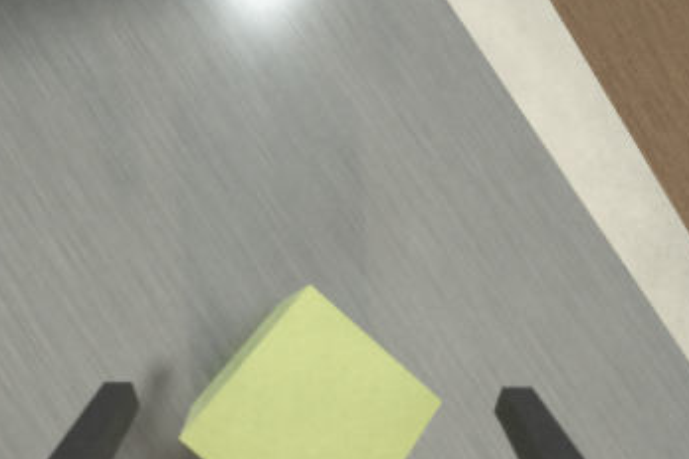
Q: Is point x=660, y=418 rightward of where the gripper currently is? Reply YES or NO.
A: YES
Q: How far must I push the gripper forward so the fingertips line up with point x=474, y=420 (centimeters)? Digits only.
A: 3.8
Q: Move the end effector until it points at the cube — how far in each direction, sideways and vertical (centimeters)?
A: 0.1 left; 0.3 down
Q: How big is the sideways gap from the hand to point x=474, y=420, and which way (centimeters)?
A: 6.6 right
